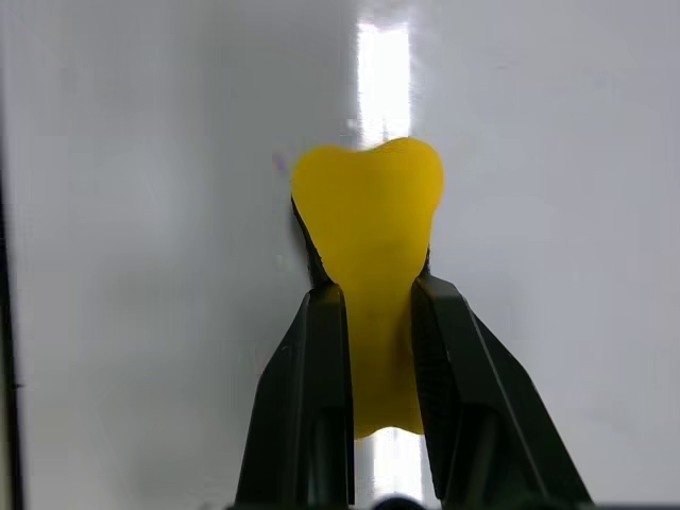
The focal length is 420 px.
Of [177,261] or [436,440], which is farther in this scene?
[177,261]

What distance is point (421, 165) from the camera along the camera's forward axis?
0.094 meters

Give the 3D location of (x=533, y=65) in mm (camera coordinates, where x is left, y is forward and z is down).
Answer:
(-54, 112, -51)

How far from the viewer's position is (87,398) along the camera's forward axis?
114mm

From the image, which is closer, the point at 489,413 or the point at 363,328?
the point at 489,413

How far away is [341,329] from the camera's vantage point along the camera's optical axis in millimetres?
74

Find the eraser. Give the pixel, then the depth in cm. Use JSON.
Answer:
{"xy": [366, 239], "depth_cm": 9.2}

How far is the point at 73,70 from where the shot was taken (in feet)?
0.346

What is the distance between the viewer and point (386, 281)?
0.299 feet

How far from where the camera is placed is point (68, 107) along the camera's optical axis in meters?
0.106

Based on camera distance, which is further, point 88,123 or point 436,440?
point 88,123

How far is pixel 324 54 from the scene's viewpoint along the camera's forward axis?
109 millimetres

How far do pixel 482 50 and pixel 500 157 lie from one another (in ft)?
0.095

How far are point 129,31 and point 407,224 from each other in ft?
0.282

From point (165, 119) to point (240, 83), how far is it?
22 mm

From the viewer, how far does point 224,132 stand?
0.109 metres

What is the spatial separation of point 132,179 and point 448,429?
9.6cm

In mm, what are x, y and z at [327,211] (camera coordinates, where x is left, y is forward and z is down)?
(2, 92, -9)
